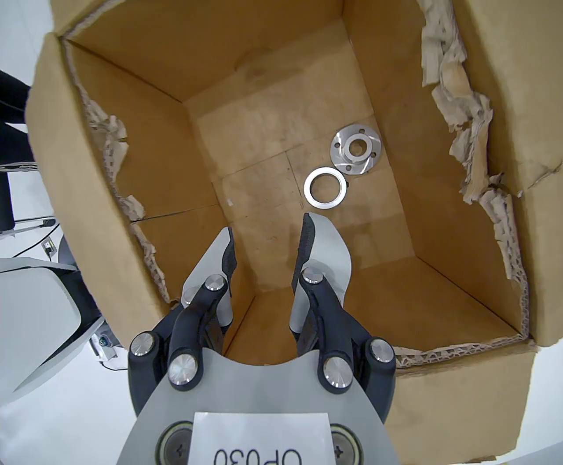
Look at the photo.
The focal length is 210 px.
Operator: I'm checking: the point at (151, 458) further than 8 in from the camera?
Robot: No.
